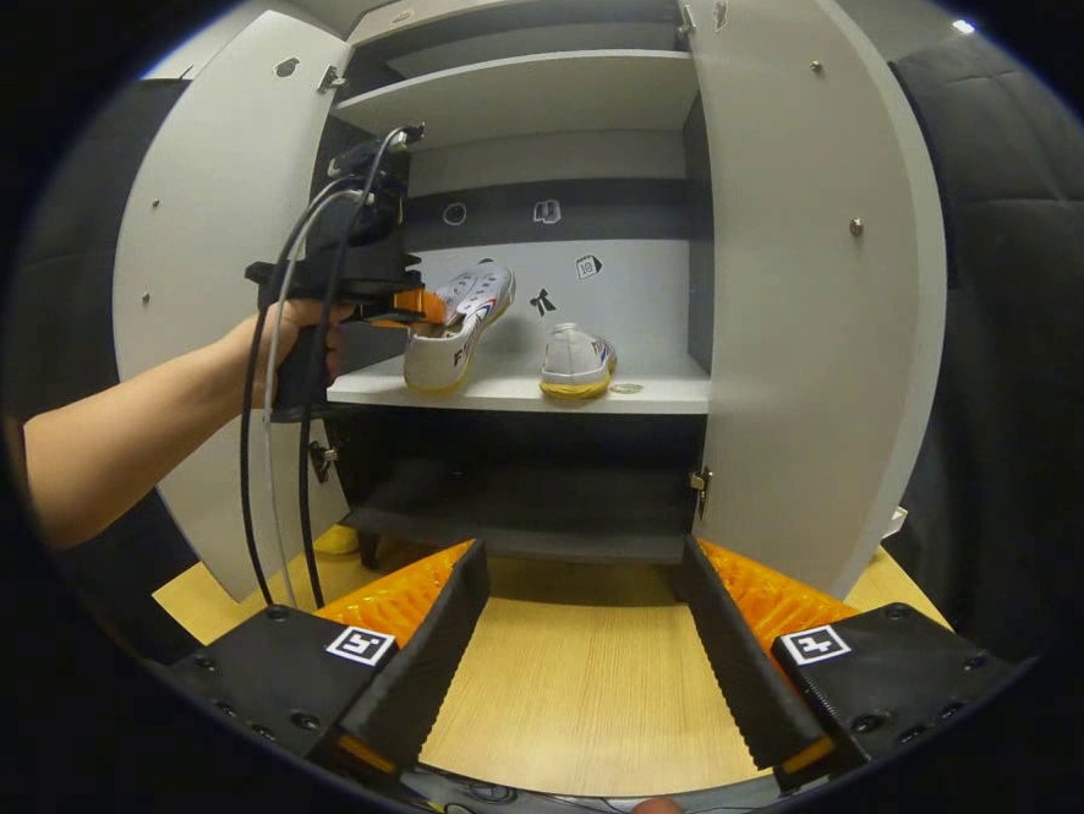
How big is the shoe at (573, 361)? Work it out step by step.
Real size ≈ 7.0 cm
Opposite edges: (545, 357), (615, 368)
Size in the image = sqrt((615 - 545)^2 + (368 - 357)^2) = 71 px
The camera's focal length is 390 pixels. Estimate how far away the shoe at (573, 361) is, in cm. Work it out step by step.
Depth = focal length * real size / size in the image = 390 * 7.0 / 71 = 38.5 cm
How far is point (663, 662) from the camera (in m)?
0.335
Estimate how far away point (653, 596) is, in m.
0.460
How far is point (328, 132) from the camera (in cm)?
33.1
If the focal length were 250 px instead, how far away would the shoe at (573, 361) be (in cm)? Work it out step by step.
Depth = focal length * real size / size in the image = 250 * 7.0 / 71 = 24.6 cm
